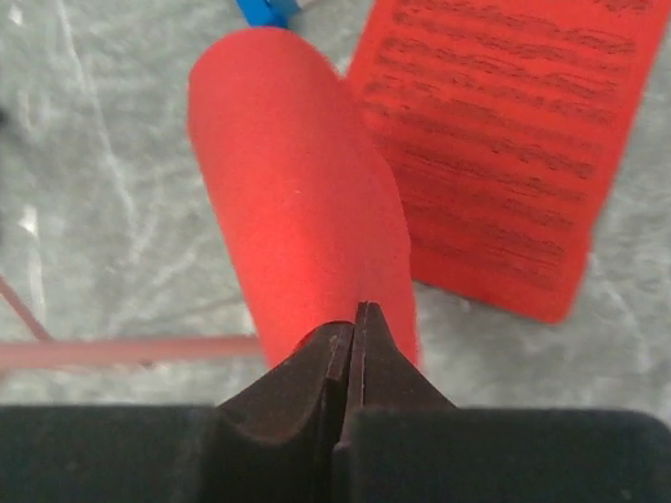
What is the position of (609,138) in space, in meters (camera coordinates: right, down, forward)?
(0.189, -0.078, 0.369)

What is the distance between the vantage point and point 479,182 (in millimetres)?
390

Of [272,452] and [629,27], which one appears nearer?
[272,452]

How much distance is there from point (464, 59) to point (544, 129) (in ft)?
0.261

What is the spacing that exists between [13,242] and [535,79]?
442 millimetres

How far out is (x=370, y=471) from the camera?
0.103 ft

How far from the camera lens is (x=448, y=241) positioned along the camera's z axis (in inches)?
15.35

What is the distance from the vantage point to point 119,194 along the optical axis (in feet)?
1.538

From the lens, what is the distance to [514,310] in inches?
14.54

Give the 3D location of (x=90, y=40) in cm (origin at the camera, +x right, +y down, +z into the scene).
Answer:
(-21.2, -18.4, 49.8)

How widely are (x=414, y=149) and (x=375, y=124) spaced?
0.036 m

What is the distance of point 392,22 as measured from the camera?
0.424m

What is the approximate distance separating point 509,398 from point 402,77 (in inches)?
9.57

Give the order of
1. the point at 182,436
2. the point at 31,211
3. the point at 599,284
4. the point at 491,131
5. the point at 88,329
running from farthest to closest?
1. the point at 31,211
2. the point at 88,329
3. the point at 491,131
4. the point at 599,284
5. the point at 182,436

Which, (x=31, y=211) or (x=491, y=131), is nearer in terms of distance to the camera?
(x=491, y=131)

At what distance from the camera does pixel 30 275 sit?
0.481 m

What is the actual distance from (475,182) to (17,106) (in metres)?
0.405

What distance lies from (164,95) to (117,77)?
4.9 cm

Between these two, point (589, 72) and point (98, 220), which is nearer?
point (589, 72)

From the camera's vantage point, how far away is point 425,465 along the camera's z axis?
0.031 metres

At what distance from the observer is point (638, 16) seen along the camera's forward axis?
0.373m

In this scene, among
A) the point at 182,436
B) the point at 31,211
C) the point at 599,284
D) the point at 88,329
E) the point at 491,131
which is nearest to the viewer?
the point at 182,436

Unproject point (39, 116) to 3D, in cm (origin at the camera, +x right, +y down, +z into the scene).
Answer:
(-25.6, -11.8, 50.2)
